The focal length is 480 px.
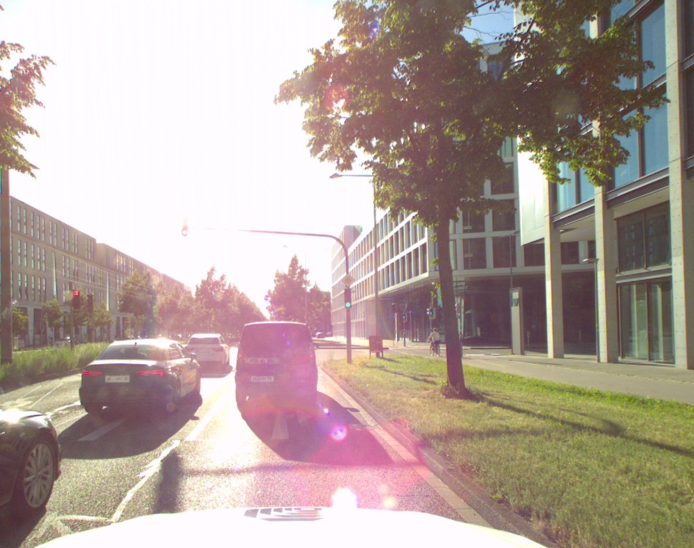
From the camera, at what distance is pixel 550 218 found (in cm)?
2760

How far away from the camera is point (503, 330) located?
5116cm

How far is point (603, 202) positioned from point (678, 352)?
7.44 metres

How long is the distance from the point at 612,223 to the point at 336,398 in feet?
58.6

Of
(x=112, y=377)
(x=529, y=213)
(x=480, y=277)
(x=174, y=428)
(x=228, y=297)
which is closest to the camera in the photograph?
(x=174, y=428)

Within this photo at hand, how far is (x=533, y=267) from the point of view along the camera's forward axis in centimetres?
4694

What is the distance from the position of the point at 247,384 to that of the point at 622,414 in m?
6.59

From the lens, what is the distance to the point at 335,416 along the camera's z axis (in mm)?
8503

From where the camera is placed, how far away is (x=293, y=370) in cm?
941

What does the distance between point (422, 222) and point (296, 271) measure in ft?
178

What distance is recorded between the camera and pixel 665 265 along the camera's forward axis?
74.6 feet

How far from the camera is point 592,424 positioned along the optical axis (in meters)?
7.31

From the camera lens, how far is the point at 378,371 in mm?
15682

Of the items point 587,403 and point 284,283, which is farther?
point 284,283

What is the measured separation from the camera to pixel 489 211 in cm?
1045

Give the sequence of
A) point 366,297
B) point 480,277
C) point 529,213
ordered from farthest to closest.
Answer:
point 366,297, point 480,277, point 529,213

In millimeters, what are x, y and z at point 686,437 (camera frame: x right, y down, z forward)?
(4220, 2079, 6553)

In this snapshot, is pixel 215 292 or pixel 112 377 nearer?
pixel 112 377

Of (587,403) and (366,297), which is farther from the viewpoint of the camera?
(366,297)

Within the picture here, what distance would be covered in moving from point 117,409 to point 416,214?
297 inches

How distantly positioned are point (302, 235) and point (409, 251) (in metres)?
35.2

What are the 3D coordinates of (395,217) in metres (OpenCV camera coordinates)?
(1.32, -1.60, 14.71)

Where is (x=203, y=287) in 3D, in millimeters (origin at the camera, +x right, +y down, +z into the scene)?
(-19503, 1835, 62001)
